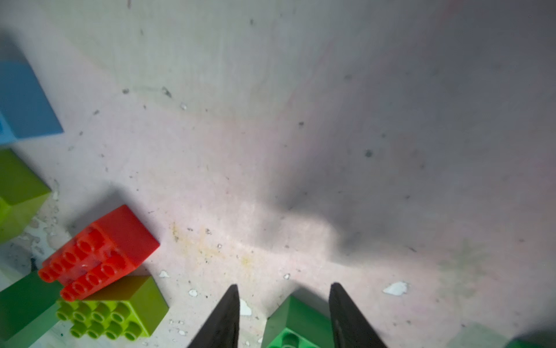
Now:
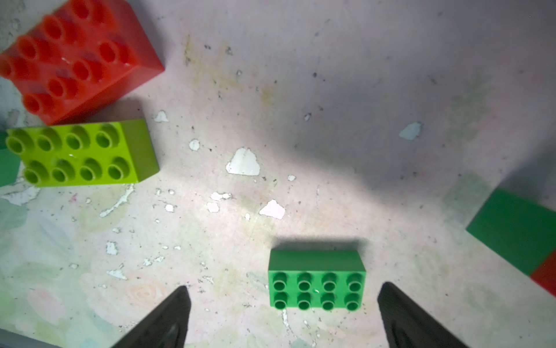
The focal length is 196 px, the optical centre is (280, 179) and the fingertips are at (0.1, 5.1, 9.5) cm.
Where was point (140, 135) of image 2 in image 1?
[149, 291]
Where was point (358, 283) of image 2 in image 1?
out of view
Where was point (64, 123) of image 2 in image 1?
[90, 299]
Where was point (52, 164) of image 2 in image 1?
[87, 328]
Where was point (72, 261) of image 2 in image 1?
out of view
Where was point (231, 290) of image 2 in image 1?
out of view
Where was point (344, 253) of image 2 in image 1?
out of view
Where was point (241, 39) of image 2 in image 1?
[216, 224]
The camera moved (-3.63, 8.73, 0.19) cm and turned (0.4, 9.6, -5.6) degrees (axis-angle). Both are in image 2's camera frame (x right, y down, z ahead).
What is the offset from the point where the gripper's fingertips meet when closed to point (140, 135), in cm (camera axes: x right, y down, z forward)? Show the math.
Match in image 1: (149, 291)
Lens distortion: small
With the camera's turn undone = (149, 291) rotated by (-0.4, -9.6, 5.6) degrees = (81, 293)
Disparity in y = 293 - 135 = 158 px
Pixels from centre = 293 - 179 = 114 px
Depth = (focal length * move down - pixels from centre * move ahead) / disparity = (196 * 8.73 - 114 * 0.19) / 158 = (1711.08 - 21.66) / 158 = 1689.42 / 158 = 10.7 cm
Right of the camera = (x - centre x) * depth / focal length = (140 - 280) * 10.7 / 196 = -7.6 cm
Down from the camera = (y - centre y) * depth / focal length = (135 - 179) * 10.7 / 196 = -2.4 cm
Offset = (right, down, depth) - fingertips = (-7.6, -2.4, 10.7) - (0.1, 5.1, 9.5) = (-7.7, -7.5, 1.2) cm
If I closed now, would that point be between the fingertips? no
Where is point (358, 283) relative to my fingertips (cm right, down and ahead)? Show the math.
Match in image 1: out of view, so can't triangulate
Depth ≈ 12.6 cm
Right of the camera ≈ 5.0 cm
Down from the camera ≈ 6.2 cm
Offset = (right, down, depth) - fingertips = (5.0, 6.2, 12.6) - (0.1, 5.1, 9.5) = (4.9, 1.1, 3.1) cm
If I closed now, would that point be between the fingertips? no
